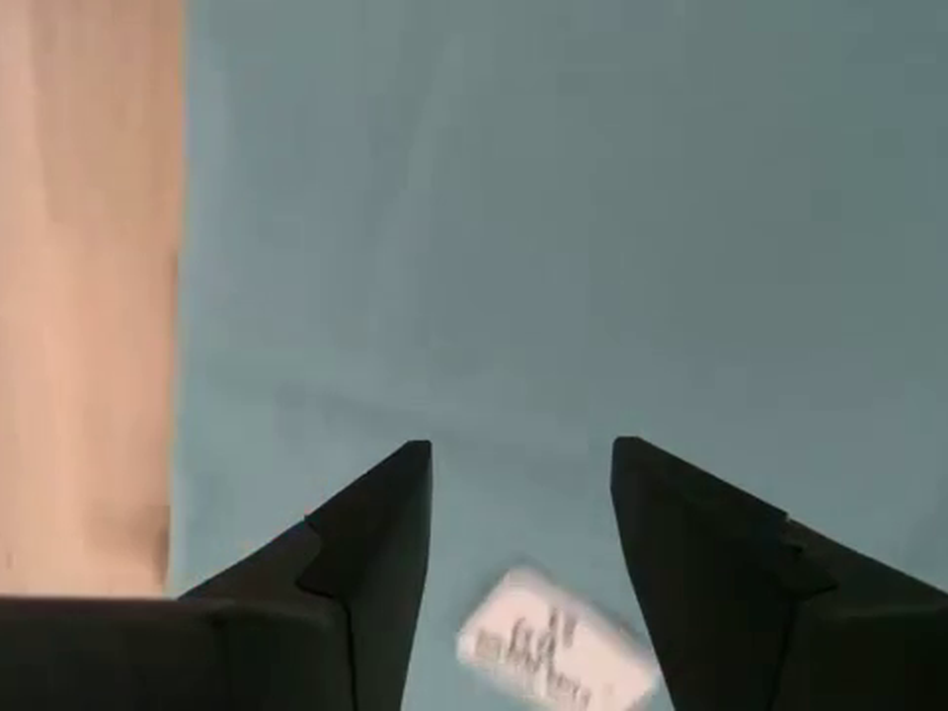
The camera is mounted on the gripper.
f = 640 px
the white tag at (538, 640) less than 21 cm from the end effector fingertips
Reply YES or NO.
YES
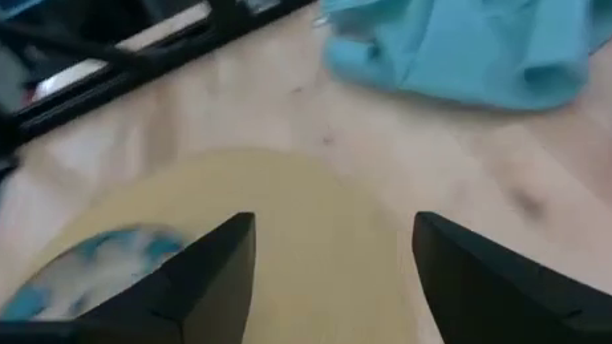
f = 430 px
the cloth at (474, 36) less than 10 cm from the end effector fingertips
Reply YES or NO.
NO
